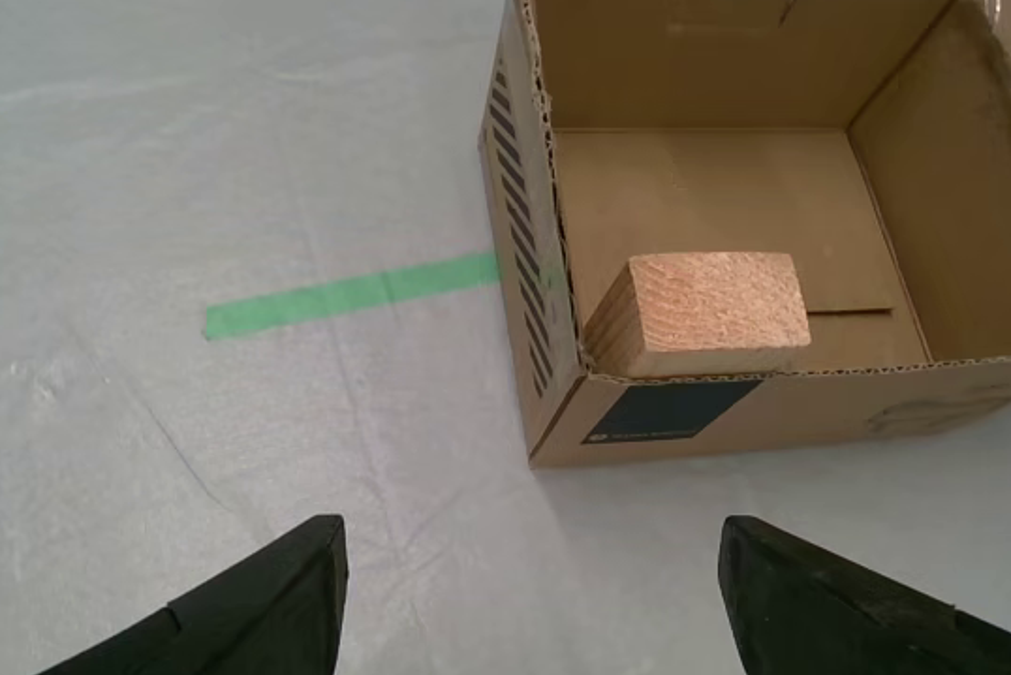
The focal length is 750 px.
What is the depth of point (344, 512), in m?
0.339
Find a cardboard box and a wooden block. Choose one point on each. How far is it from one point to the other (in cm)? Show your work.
Cardboard box: at (842, 123), depth ≈ 44.3 cm
Wooden block: at (679, 314), depth ≈ 24.6 cm
Gap across the image ≈ 21.5 cm
Depth gap = 44.3 − 24.6 = 19.7 cm
Distance = √(gap across the image² + depth gap²) = √(21.5² + 19.7²) = 29.2 cm
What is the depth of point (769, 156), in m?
0.433
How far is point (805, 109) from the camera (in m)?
0.428
